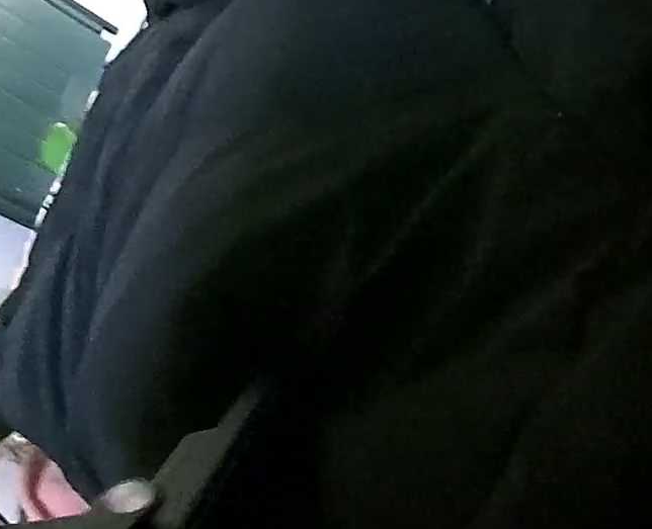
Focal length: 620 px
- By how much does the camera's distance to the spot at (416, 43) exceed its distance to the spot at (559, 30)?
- roughly 2.4 centimetres
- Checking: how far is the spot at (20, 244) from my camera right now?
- roughly 205.8 centimetres
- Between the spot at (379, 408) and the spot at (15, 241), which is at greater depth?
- the spot at (15, 241)
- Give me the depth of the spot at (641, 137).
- roughly 8.3 centimetres
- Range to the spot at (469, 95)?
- roughly 11.1 centimetres
